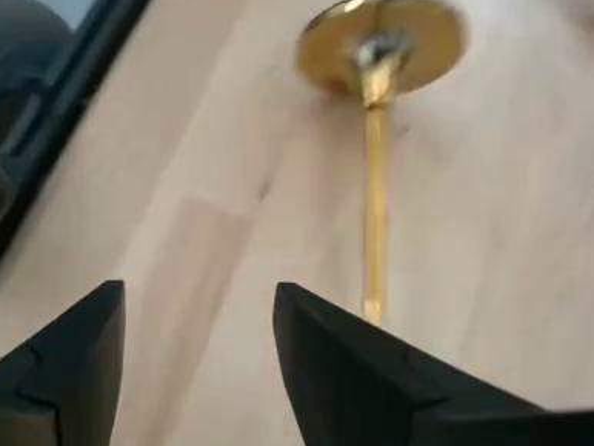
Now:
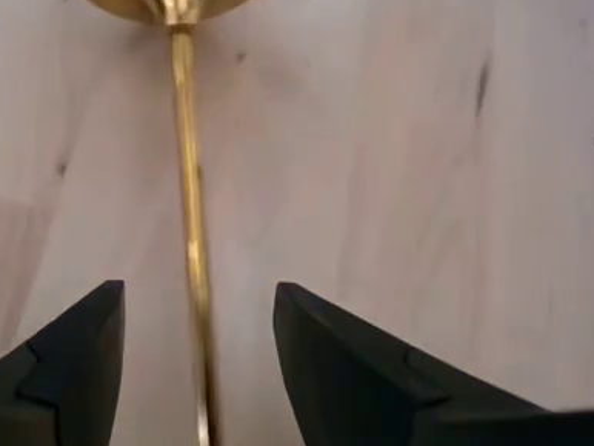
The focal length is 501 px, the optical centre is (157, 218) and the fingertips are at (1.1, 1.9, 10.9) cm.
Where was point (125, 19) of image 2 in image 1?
[320, 89]
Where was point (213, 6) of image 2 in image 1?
[398, 91]
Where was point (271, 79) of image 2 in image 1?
[430, 149]
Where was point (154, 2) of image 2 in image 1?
[354, 83]
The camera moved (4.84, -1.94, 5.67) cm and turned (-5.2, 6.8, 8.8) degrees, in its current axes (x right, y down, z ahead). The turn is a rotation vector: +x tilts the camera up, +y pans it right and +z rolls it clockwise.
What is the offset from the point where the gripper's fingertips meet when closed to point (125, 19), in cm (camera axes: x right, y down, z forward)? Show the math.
Same point in image 1: (320, 89)
Lens distortion: small
With the camera's turn undone = (320, 89) rotated by (5.2, -6.8, -8.8) degrees = (236, 25)
Parallax in x = 236 − 125 = 111 px
Pixels from centre = 236 − 157 = 79 px
Depth = (focal length × move right − pixels from centre × move ahead) ÷ parallax = (501 × 4.84 − 79 × 5.67) ÷ 111 = (2424.84 − 447.93) ÷ 111 = 1976.91 ÷ 111 = 17.8 cm
Right of the camera = (x − centre x) × depth ÷ focal length = (125 − 157) × 17.8 ÷ 501 = -1.1 cm
Down from the camera = (y − centre y) × depth ÷ focal length = (19 − 218) × 17.8 ÷ 501 = -7.1 cm
Offset = (right, down, depth) − fingertips = (-1.1, -7.1, 17.8) − (1.1, 1.9, 10.9) = (-2.2, -9.0, 6.9) cm
Is that point where the fingertips would close? no
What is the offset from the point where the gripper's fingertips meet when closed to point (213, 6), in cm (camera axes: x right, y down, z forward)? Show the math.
Same point in image 1: (398, 91)
Lens distortion: small
With the camera's turn undone = (398, 91) rotated by (5.2, -6.8, -8.8) degrees = (310, 18)
Parallax in x = 310 − 213 = 97 px
Pixels from centre = 310 − 157 = 153 px
Depth = (focal length × move right − pixels from centre × move ahead) ÷ parallax = (501 × 4.84 − 153 × 5.67) ÷ 97 = (2424.84 − 867.51) ÷ 97 = 1557.33 ÷ 97 = 16.1 cm
Right of the camera = (x − centre x) × depth ÷ focal length = (213 − 157) × 16.1 ÷ 501 = 1.8 cm
Down from the camera = (y − centre y) × depth ÷ focal length = (6 − 218) × 16.1 ÷ 501 = -6.8 cm
Offset = (right, down, depth) − fingertips = (1.8, -6.8, 16.1) − (1.1, 1.9, 10.9) = (0.7, -8.7, 5.2) cm
Is that point where the fingertips would close? no
